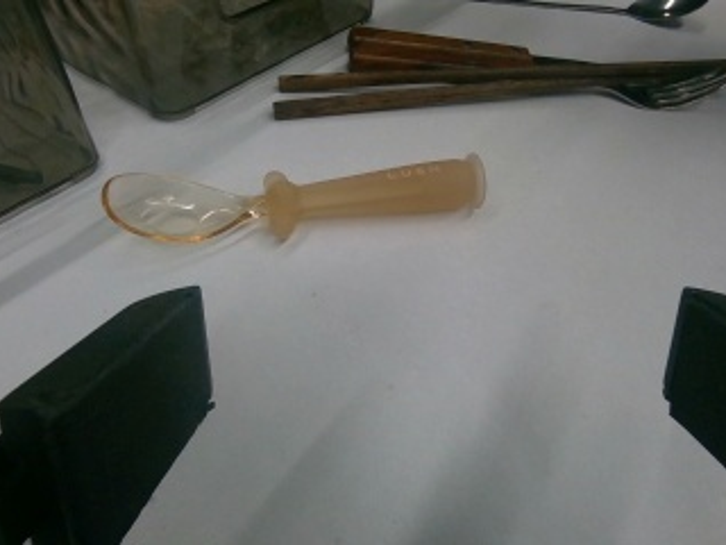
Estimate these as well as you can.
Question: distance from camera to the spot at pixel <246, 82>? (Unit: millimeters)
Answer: 236 millimeters

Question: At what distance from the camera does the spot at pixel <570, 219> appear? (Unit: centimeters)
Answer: 19.5 centimeters

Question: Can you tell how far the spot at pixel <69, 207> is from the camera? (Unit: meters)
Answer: 0.179 meters

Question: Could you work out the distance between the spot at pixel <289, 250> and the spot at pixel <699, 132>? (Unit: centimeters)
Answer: 22.2 centimeters

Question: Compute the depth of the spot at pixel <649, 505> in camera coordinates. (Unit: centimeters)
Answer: 12.6 centimeters

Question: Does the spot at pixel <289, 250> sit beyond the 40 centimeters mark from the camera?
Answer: no

